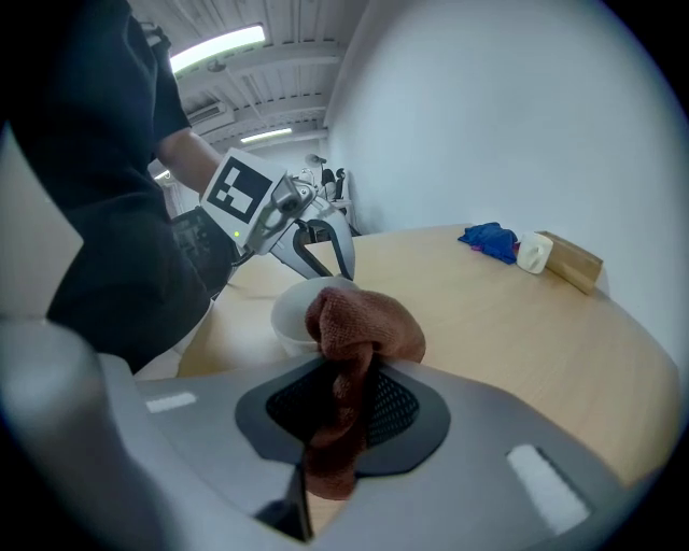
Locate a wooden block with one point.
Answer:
(572, 262)

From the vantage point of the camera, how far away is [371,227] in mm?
2179

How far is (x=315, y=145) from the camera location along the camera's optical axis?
3708 mm

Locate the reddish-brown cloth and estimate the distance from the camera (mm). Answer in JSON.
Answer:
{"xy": [361, 323], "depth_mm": 93}

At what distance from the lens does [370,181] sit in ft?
6.054

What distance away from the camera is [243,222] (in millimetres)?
150

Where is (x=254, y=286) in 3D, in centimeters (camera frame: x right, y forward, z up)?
(-22.5, 36.4, -2.9)

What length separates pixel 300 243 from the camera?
206mm

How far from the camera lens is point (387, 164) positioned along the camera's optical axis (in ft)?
4.516

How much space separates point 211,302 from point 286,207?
32.4cm

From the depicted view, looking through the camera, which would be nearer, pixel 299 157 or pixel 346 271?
pixel 346 271

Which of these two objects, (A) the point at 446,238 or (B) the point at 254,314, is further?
(A) the point at 446,238

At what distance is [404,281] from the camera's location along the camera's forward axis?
33.5cm

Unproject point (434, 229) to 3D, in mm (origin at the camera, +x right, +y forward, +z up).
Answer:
(361, 610, 187)

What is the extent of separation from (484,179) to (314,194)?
31.96 inches

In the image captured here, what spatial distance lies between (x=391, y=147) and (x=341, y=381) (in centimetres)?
169.9

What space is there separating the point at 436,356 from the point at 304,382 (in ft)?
0.612

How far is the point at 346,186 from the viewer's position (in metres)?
2.920

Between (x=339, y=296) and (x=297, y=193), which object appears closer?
(x=339, y=296)
